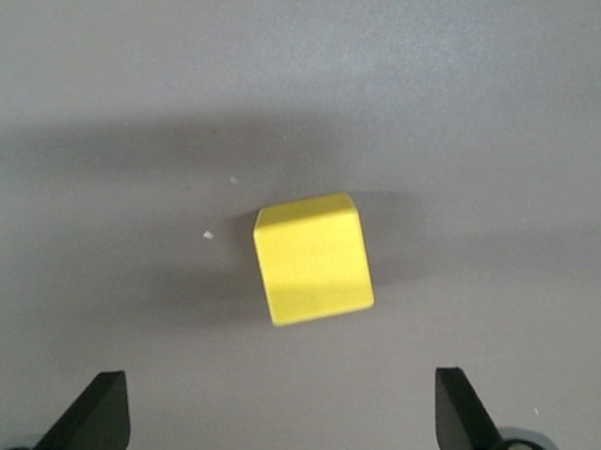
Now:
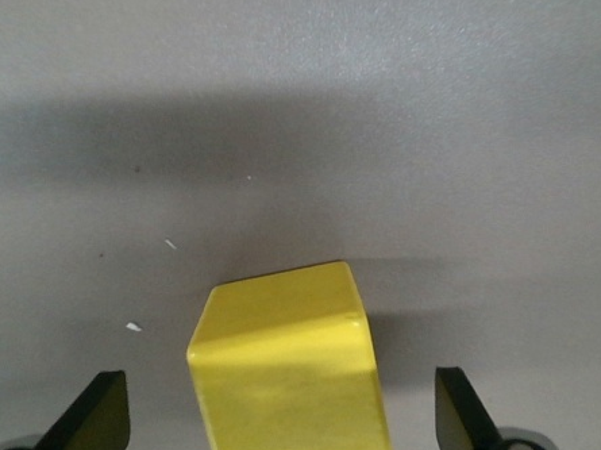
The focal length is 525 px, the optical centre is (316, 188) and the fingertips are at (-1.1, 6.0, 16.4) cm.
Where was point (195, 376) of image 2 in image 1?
[257, 245]
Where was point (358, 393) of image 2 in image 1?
[352, 257]
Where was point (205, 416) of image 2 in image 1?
[263, 269]
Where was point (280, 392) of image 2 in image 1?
[306, 256]
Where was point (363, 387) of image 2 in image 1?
[355, 253]
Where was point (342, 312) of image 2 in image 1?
[343, 209]
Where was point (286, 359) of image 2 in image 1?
[310, 236]
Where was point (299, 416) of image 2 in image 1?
[317, 271]
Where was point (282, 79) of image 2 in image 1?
[306, 75]
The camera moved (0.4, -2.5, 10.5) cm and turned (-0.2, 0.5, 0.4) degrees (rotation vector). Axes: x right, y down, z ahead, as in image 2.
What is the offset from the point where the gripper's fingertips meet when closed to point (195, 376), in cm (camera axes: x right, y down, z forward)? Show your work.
Same point in image 1: (257, 245)
Lens distortion: small
With the camera's turn undone = (257, 245) rotated by (0.2, -0.5, -0.4) degrees = (253, 244)
Shift in y = 244 - 376 = -132 px
Pixels from centre = 244 - 188 = 56 px
Depth = (focal length * move down - pixels from centre * move ahead) / shift = (525 * (-2.5) - 56 * 10.5) / (-132) = (-1312.5 - 588) / (-132) = -1900.5 / (-132) = 14.4 cm
Right of the camera = (x - centre x) * depth / focal length = (195 - 316) * 14.4 / 525 = -3.3 cm
Down from the camera = (y - centre y) * depth / focal length = (376 - 188) * 14.4 / 525 = 5.2 cm
From the fingertips = (right, down, depth) - fingertips = (-3.3, 5.2, 14.4) - (-1.1, 6.0, 16.4) = (-2.2, -0.8, -2.0) cm
Is that point where the fingertips would close? maybe
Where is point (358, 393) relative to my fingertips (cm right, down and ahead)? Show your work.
Same point in image 1: (352, 257)
Lens distortion: small
With the camera's turn undone = (352, 257) rotated by (0.2, -0.5, -0.4) degrees = (348, 255)
Shift in y = 255 - 393 = -138 px
Pixels from centre = 255 - 188 = 67 px
Depth = (focal length * move down - pixels from centre * move ahead) / shift = (525 * (-2.5) - 67 * 10.5) / (-138) = (-1312.5 - 703.5) / (-138) = -2016 / (-138) = 14.6 cm
Right of the camera = (x - centre x) * depth / focal length = (358 - 316) * 14.6 / 525 = 1.2 cm
Down from the camera = (y - centre y) * depth / focal length = (393 - 188) * 14.6 / 525 = 5.7 cm
From the fingertips = (right, down, depth) - fingertips = (1.2, 5.7, 14.6) - (-1.1, 6.0, 16.4) = (2.3, -0.3, -1.8) cm
Is that point where the fingertips would close? maybe
